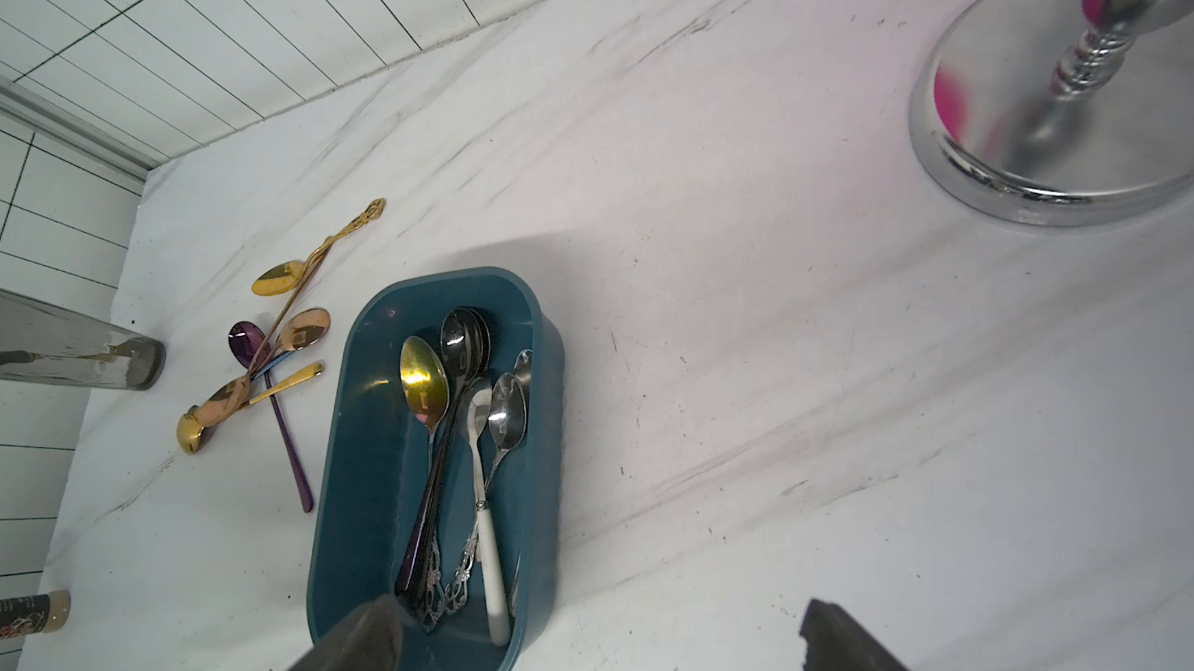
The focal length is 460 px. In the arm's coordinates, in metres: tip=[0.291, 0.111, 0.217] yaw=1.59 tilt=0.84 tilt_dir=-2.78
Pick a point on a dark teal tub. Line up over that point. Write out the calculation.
Dark teal tub: pixel (372, 467)
Going straight down, the gripper lands at: (719, 560)
Gap right in the image ~ -0.247 m
Gap up in the image ~ 0.056 m
Image right, in the arm's axes = (cos(yaw), sin(yaw)) = (cos(1.59), sin(1.59)) = (-0.019, 1.000)
Image up, in the arm's axes = (-sin(yaw), cos(yaw)) = (-1.000, -0.019)
Move = gap right * image right + gap up * image up = -0.247 * (-0.019, 1.000) + 0.056 * (-1.000, -0.019) = (-0.051, -0.248) m
Target = tip + move = (0.291, 0.111) + (-0.051, -0.248) = (0.240, -0.137) m
Length of the move = sqrt((-0.051)**2 + (-0.248)**2) = 0.253 m
Lined up already (within 0.02 m)? 0.253 >= 0.02, so no
